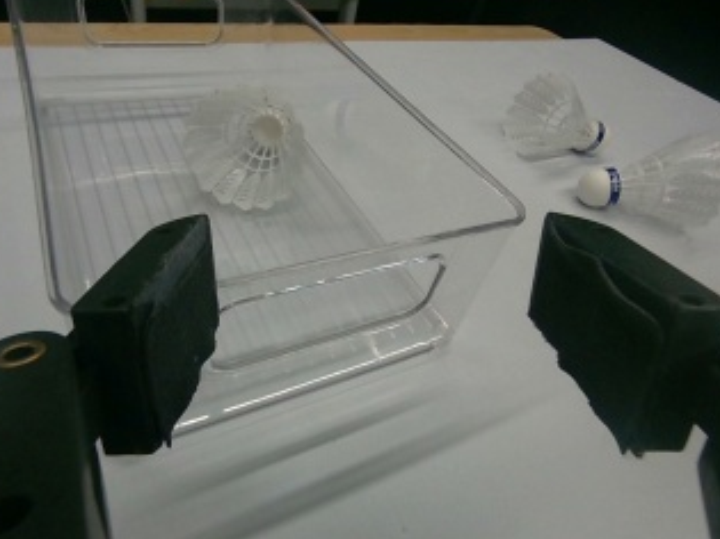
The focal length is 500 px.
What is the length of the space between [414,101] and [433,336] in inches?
10.44

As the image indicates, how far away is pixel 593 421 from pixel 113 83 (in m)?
0.363

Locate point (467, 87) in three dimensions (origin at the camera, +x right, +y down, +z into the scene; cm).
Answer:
(10.1, -17.1, 47.0)

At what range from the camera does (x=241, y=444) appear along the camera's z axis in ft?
0.591

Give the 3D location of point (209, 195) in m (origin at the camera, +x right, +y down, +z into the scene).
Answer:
(-0.085, -0.042, 0.276)

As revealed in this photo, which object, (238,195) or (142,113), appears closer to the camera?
(238,195)

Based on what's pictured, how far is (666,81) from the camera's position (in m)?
0.613

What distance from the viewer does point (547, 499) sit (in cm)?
19.1

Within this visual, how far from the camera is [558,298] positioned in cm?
9.3

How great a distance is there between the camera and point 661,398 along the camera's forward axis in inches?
2.98

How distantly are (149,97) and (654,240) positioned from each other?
0.360 m

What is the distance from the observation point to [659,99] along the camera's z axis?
0.558 meters

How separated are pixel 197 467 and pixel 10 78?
1.003 feet

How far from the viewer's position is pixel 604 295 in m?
0.082

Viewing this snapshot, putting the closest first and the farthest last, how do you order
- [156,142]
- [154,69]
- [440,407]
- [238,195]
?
[440,407] < [238,195] < [156,142] < [154,69]

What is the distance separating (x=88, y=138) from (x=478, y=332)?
25.2 centimetres

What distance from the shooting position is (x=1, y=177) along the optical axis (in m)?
0.252

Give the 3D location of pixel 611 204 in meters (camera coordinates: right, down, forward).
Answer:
(0.172, -0.045, 0.346)

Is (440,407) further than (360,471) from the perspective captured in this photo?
Yes

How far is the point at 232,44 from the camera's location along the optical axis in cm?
36.5

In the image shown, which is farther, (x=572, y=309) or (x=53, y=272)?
(x=53, y=272)

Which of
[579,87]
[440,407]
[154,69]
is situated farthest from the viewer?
[579,87]

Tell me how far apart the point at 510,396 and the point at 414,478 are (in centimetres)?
6.3
